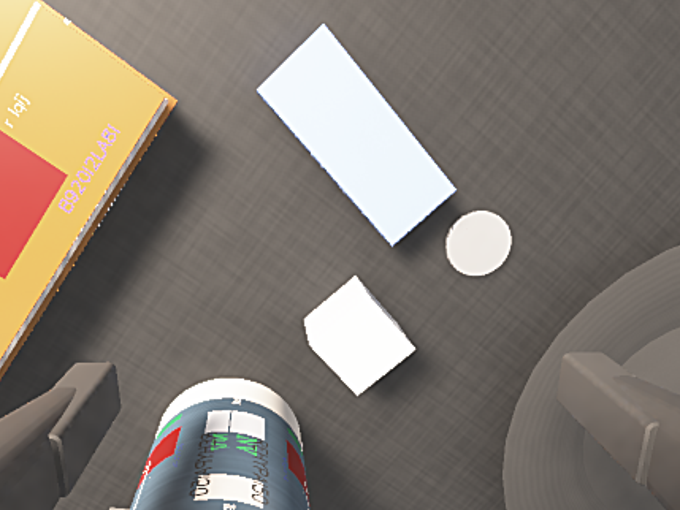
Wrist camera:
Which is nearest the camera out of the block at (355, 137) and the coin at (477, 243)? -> block
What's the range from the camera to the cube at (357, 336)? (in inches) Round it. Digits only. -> 7
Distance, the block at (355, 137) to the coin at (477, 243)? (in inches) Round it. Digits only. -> 2
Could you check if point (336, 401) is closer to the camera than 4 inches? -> No.
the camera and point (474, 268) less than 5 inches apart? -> No.
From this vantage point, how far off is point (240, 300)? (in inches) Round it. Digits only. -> 7
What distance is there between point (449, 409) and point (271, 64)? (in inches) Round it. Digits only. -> 5
